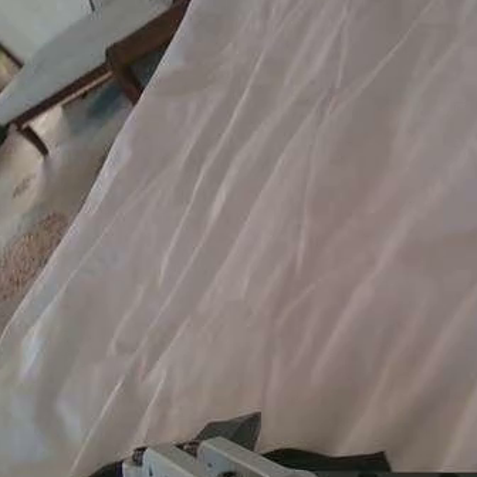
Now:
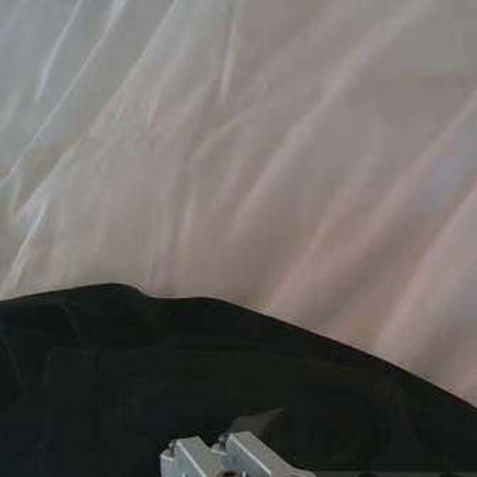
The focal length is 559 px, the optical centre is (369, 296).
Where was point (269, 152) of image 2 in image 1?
[337, 313]
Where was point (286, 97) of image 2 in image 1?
[348, 265]
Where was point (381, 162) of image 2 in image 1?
[428, 313]
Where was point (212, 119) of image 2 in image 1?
[291, 290]
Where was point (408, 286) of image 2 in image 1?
[459, 421]
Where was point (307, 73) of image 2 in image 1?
[364, 242]
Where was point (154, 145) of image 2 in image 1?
[247, 315]
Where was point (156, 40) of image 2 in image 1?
[247, 228]
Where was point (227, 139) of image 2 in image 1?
[304, 305]
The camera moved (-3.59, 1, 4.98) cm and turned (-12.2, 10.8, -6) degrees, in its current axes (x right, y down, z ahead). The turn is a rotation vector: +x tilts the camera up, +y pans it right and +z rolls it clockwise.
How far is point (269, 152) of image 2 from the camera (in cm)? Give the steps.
Match in image 1: (337, 313)
Lens distortion: small
With the camera's turn undone = (337, 313) rotated by (12.2, -10.8, 6) degrees = (232, 182)
Shift in x = 232 − 269 = -37 px
Pixels from centre = 232 − 369 = -137 px
Depth = (focal length × move right − pixels from centre × move ahead) ÷ shift = (559 × (-3.59) − (-137) × 4.98) ÷ (-37) = (-2006.81 − (-682.26)) ÷ (-37) = -1324.55 ÷ (-37) = 35.8 cm
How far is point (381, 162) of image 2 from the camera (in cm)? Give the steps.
Match in image 1: (428, 313)
Lens distortion: small
With the camera's turn undone = (428, 313) rotated by (12.2, -10.8, 6) degrees = (326, 193)
Shift in x = 326 − 381 = -55 px
Pixels from centre = 326 − 369 = -43 px
Depth = (focal length × move right − pixels from centre × move ahead) ÷ shift = (559 × (-3.59) − (-43) × 4.98) ÷ (-55) = (-2006.81 − (-214.14)) ÷ (-55) = -1792.67 ÷ (-55) = 32.6 cm
